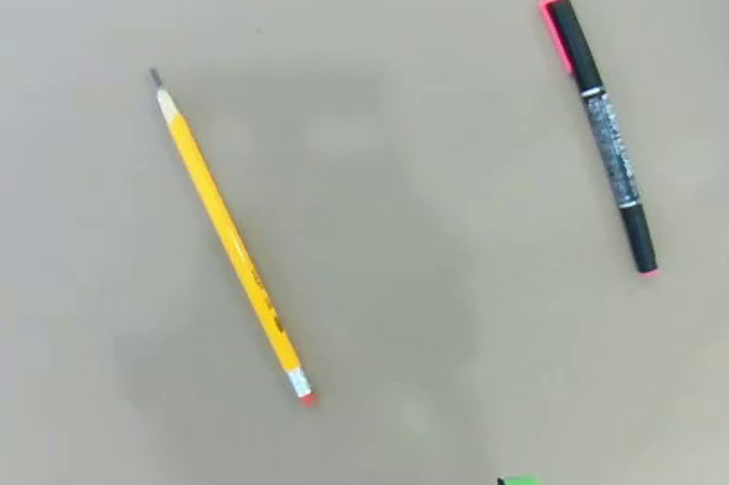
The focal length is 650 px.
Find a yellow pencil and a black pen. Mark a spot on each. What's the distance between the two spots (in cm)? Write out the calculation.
Yellow pencil: pixel (180, 130), depth: about 26.3 cm
Black pen: pixel (559, 13), depth: about 24.4 cm
Offset across the image: about 17.0 cm
Depth offset = 26.3 - 24.4 = 1.9 cm
Distance = sqrt(offset across the image^2 + depth offset^2) = sqrt(17.0^2 + 1.9^2) = 17.1 cm
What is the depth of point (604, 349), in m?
0.29
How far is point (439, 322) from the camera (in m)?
0.28
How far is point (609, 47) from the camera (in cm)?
25.5
